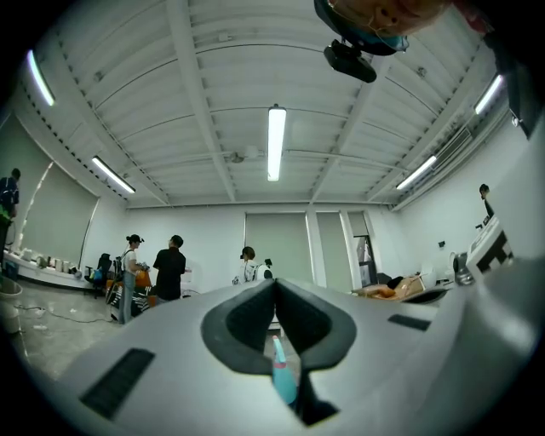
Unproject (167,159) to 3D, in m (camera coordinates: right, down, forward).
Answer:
(-1.885, -1.023, 1.783)

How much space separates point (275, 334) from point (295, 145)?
310.7 cm

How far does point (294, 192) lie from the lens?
3041 mm

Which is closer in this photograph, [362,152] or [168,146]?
[168,146]

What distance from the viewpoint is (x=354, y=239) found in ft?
10.121

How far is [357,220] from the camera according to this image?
3247 millimetres

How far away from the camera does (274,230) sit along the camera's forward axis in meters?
3.051

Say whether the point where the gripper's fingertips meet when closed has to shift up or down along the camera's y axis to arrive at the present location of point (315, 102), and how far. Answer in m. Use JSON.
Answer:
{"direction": "up", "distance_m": 1.421}

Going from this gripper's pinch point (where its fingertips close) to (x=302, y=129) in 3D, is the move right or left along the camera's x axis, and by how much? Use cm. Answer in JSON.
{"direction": "right", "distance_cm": 39.0}

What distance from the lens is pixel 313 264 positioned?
2741 millimetres

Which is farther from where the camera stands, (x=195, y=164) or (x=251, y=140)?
(x=195, y=164)

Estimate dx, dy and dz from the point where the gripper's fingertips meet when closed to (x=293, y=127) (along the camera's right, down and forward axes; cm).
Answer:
(25.7, -126.7, 140.6)

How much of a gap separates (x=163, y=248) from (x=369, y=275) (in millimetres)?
5271

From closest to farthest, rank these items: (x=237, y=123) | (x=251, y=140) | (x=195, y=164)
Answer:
(x=237, y=123)
(x=251, y=140)
(x=195, y=164)

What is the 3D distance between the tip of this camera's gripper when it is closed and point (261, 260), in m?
2.804

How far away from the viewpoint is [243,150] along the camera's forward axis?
156.8 centimetres

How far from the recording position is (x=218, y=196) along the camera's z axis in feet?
9.716

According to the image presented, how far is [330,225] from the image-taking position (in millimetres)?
3120

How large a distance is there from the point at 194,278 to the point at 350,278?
11.546 ft

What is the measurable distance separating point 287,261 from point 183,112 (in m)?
3.174

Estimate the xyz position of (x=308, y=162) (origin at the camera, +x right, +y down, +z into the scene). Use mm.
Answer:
(619, -973, 2127)

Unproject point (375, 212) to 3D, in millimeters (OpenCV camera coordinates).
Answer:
(3078, -142, 3272)

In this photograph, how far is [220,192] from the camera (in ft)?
9.544

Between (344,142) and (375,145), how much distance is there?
2.488 ft

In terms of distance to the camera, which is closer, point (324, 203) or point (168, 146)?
point (168, 146)

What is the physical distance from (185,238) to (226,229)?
103.2cm

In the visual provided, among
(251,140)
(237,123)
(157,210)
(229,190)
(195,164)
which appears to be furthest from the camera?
(157,210)
